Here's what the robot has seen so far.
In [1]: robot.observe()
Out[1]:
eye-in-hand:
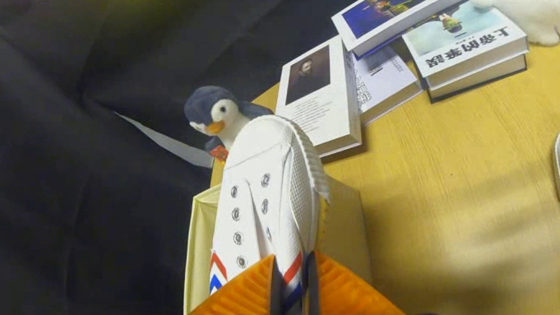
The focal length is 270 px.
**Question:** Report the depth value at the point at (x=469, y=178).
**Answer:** 281 millimetres.

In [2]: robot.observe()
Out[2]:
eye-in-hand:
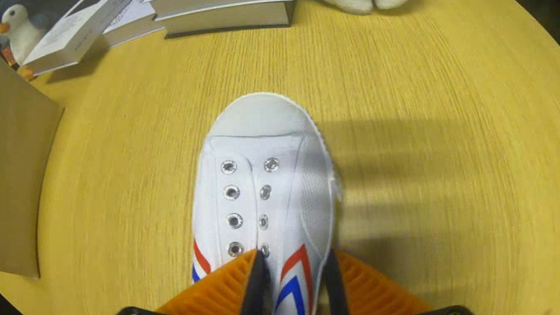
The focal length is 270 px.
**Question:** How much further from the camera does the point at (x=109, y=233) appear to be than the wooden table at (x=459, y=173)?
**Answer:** 35 millimetres.

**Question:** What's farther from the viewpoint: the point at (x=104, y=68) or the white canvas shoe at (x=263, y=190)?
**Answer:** The point at (x=104, y=68).

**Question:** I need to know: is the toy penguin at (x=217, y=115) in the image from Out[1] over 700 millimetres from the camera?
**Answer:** No.

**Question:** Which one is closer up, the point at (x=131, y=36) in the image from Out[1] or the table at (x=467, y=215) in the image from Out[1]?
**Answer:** The table at (x=467, y=215) in the image from Out[1].

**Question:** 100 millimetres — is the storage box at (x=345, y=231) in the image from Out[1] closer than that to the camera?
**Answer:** No.

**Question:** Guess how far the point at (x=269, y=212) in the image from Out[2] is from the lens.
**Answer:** 142 millimetres.

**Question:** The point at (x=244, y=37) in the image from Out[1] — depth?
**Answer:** 697 millimetres.

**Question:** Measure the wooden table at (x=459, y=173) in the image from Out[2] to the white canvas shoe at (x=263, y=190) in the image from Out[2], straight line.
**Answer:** 150 millimetres.

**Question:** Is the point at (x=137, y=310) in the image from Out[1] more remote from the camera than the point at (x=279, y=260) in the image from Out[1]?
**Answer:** Yes.

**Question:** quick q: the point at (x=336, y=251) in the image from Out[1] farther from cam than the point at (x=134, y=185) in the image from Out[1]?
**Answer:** No.

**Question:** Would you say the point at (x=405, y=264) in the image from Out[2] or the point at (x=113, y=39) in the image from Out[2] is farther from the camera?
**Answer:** The point at (x=113, y=39) in the image from Out[2].

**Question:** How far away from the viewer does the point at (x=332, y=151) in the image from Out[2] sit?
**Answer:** 204 millimetres.

